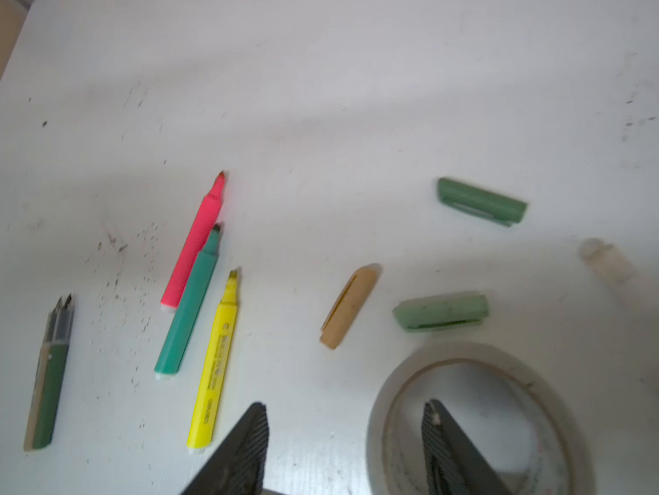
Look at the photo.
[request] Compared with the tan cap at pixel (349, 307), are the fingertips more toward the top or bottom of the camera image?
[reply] bottom
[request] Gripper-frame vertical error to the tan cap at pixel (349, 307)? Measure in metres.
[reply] 0.033m down
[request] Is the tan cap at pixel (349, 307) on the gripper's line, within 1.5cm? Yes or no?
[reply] no
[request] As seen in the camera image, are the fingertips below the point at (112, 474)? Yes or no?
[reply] no
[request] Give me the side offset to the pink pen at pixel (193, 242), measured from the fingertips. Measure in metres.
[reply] 0.126m left
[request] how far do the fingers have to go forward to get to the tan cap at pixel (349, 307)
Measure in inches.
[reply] roughly 3.9in
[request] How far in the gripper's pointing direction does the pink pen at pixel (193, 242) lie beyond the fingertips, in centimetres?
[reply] roughly 16.4cm
